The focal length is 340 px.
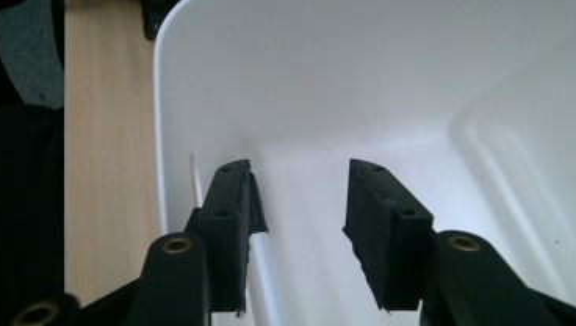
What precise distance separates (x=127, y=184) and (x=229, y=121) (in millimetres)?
100

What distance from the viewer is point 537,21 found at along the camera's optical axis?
0.623 ft

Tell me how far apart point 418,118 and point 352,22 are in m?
0.124

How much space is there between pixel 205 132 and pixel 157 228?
0.323ft

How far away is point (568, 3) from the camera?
18.1 centimetres

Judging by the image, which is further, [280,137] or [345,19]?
[280,137]

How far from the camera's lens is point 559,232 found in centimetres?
24.4

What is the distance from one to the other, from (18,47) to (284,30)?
1280mm

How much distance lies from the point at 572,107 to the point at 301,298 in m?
0.214

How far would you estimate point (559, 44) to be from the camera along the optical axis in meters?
0.210

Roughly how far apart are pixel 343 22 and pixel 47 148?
0.291 metres

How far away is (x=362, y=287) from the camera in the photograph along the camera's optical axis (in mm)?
224

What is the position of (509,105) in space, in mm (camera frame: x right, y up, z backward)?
(161, 42, -255)

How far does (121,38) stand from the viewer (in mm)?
296

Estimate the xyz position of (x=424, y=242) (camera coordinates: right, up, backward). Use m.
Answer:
(0.028, -0.016, -0.071)

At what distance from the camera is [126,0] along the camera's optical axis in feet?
1.030

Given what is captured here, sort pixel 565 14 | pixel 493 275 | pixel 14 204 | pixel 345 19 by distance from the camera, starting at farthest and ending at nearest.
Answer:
pixel 14 204, pixel 565 14, pixel 345 19, pixel 493 275

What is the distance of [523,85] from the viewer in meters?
0.239

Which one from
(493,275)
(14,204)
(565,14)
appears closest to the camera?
(493,275)

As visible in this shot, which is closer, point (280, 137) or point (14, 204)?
point (280, 137)

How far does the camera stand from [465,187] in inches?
10.14

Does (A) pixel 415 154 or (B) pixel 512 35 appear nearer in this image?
(B) pixel 512 35

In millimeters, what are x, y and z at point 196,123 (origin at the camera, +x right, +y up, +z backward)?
(-42, 18, -155)
